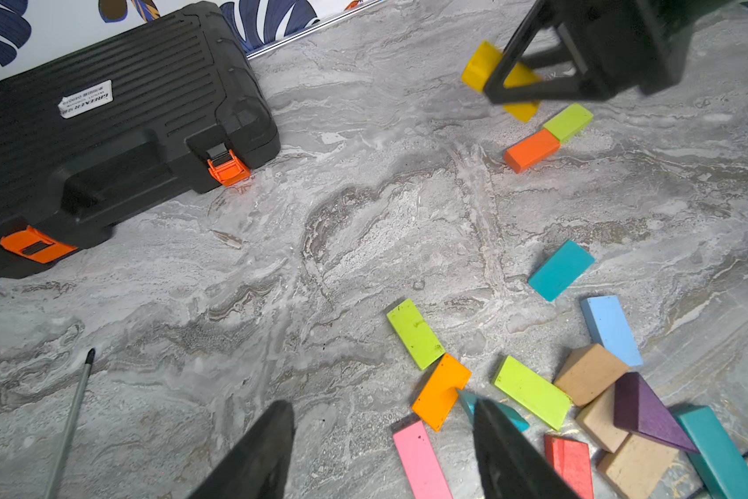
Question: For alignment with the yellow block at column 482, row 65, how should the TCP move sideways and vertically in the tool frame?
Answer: Right: 7.7 centimetres, up: 10.4 centimetres.

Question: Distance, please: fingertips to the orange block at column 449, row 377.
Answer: 19.9 centimetres.

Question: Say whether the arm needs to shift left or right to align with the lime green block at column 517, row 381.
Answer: Right.

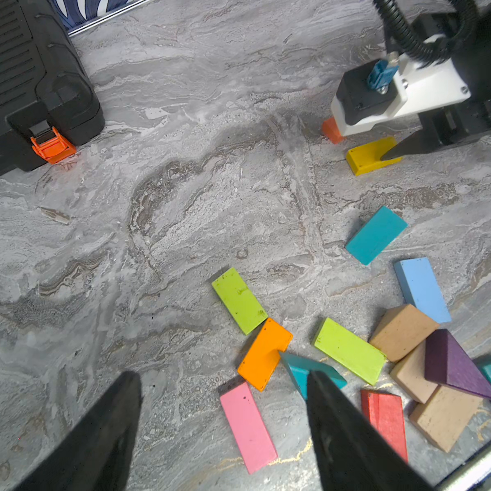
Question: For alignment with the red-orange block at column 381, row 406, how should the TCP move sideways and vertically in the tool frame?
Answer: Right: 14.0 centimetres, down: 15.2 centimetres.

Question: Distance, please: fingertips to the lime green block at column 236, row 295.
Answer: 19.2 centimetres.

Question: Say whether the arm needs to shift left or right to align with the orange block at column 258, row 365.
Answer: Right.

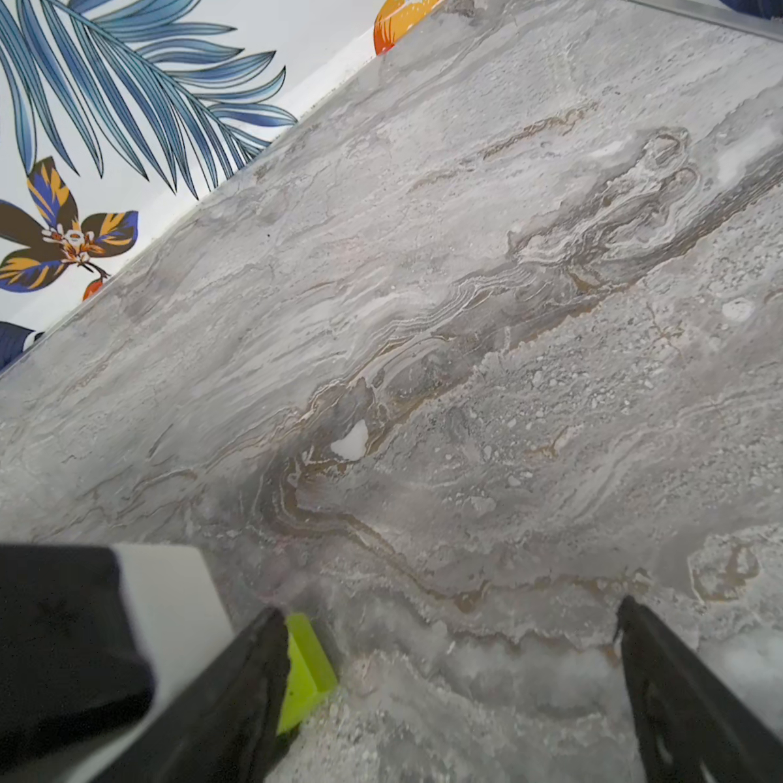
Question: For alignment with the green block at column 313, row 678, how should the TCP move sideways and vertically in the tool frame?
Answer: Left: 5.4 centimetres, down: 7.7 centimetres.

